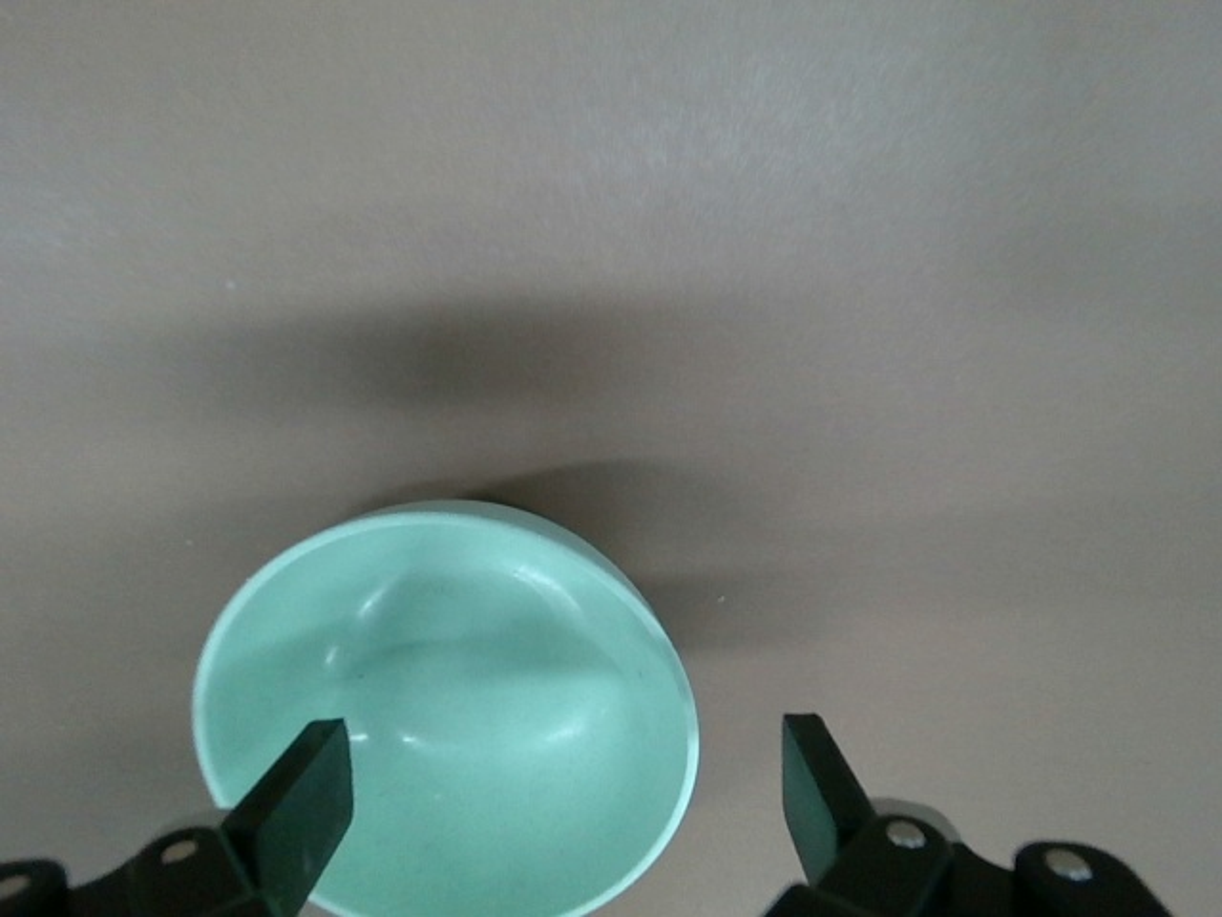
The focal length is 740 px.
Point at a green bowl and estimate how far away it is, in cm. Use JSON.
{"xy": [503, 677], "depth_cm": 23.3}
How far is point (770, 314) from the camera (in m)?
0.21
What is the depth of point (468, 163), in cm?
20.3
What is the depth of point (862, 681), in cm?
24.7
